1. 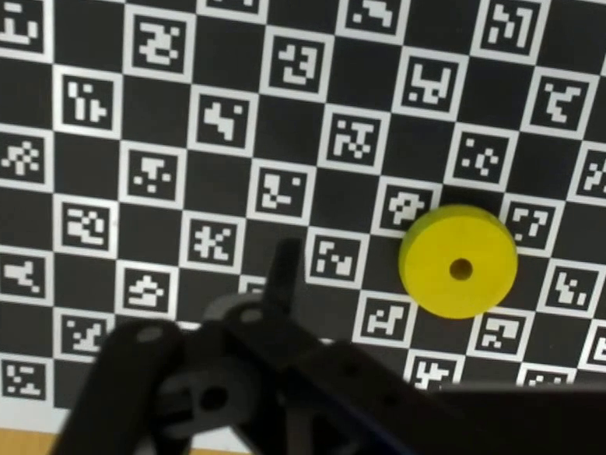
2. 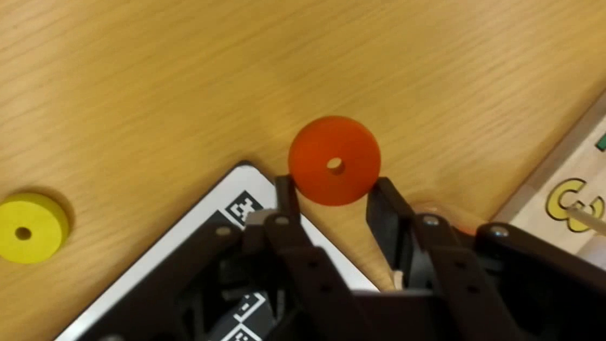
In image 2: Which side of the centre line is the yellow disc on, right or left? left
